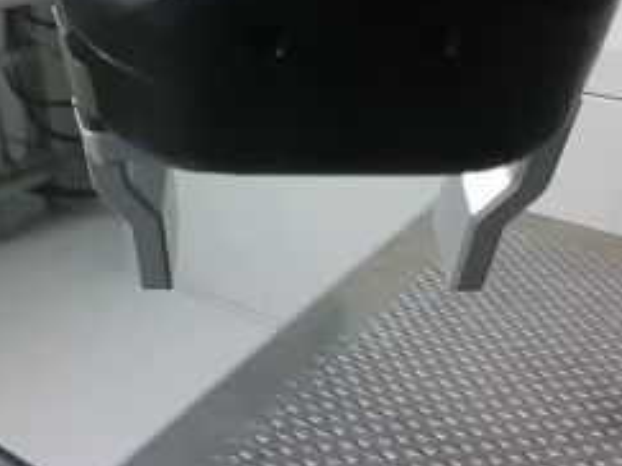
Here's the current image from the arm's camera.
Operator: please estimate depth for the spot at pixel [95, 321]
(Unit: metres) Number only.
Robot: 1.82
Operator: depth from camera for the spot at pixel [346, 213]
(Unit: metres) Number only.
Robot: 1.61
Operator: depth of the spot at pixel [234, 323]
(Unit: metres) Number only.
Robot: 1.85
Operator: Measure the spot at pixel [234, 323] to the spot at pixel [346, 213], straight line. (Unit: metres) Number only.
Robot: 0.44
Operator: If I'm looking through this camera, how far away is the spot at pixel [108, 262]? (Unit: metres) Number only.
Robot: 2.07
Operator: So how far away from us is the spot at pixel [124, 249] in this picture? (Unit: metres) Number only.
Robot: 2.14
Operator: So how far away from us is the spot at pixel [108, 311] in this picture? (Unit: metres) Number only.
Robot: 1.86
